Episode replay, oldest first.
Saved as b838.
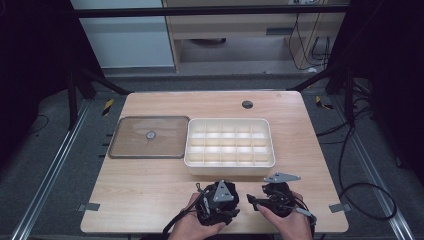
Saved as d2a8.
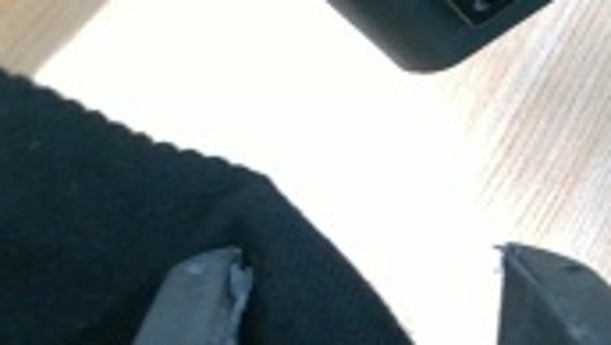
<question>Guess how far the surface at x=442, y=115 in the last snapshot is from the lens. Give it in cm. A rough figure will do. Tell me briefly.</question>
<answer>The camera is 19 centimeters from the surface at x=442, y=115 in the last snapshot.</answer>
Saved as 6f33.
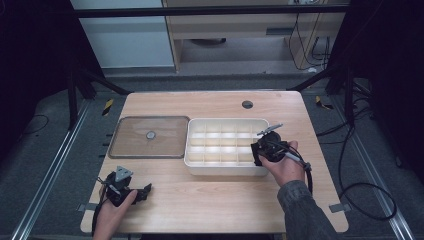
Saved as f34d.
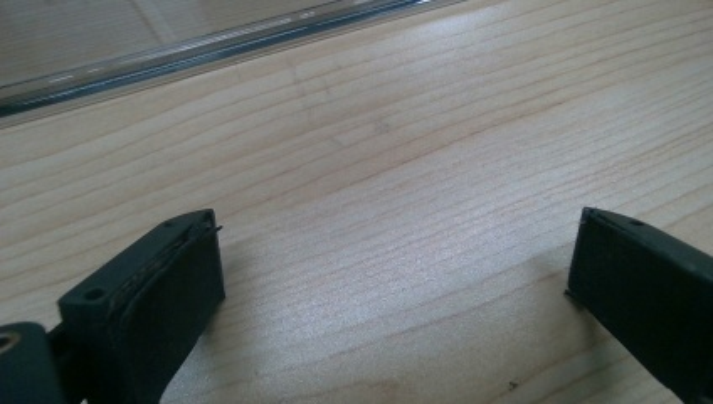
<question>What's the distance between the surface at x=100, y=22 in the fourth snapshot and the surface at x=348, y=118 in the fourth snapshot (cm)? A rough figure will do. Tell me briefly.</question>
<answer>Around 11 centimeters, point to point.</answer>
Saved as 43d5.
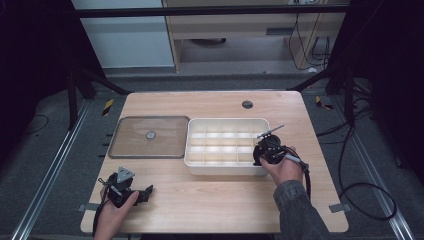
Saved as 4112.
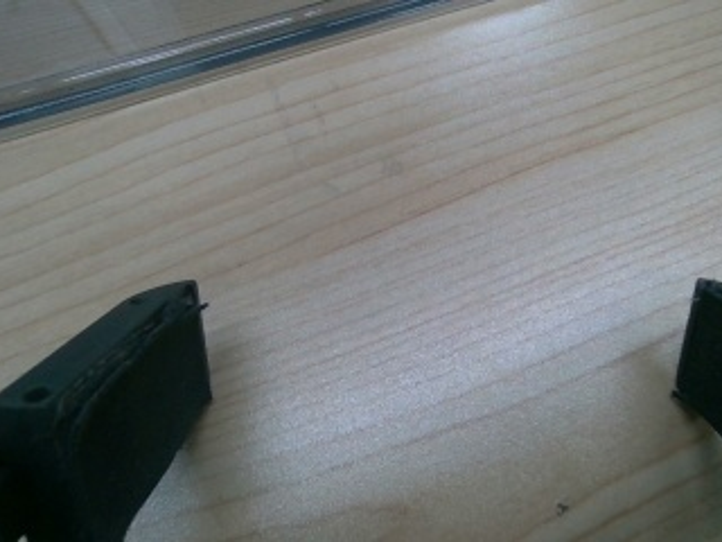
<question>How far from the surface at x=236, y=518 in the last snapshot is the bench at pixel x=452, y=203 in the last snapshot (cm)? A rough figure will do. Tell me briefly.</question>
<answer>They're about 8 centimeters apart.</answer>
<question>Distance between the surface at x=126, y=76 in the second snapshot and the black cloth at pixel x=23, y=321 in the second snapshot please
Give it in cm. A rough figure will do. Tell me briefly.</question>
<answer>Close to 11 centimeters.</answer>
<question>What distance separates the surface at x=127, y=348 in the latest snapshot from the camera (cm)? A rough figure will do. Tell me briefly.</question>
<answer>Estimated at 7 centimeters.</answer>
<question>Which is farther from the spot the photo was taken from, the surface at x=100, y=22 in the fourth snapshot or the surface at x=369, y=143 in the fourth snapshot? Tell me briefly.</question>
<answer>The surface at x=100, y=22 in the fourth snapshot sits farther back.</answer>
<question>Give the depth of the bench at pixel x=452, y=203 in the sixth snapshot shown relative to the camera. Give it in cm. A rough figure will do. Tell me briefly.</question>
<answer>Its depth is about 11 centimeters.</answer>
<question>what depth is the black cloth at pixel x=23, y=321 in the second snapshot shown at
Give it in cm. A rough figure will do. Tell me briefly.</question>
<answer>Approximately 9 centimeters.</answer>
